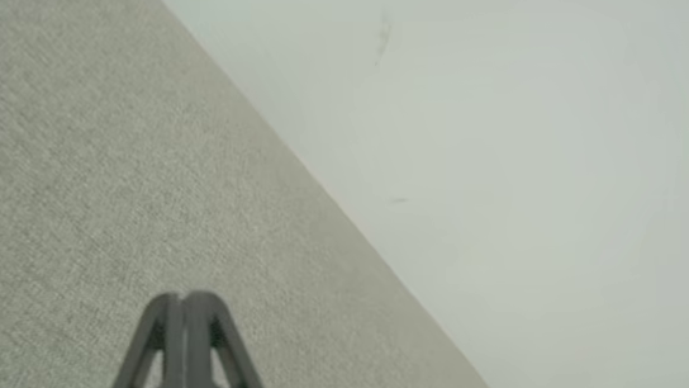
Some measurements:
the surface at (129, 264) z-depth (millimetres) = 202
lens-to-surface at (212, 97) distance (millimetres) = 346
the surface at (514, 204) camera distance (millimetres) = 713
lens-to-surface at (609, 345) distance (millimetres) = 835
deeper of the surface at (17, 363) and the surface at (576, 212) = surface at (576, 212)
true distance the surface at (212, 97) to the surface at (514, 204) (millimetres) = 443
